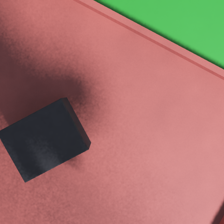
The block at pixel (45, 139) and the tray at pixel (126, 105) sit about 2.5 inches from each other.
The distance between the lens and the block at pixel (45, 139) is 7.1 inches.
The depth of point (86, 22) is 7.8 inches.
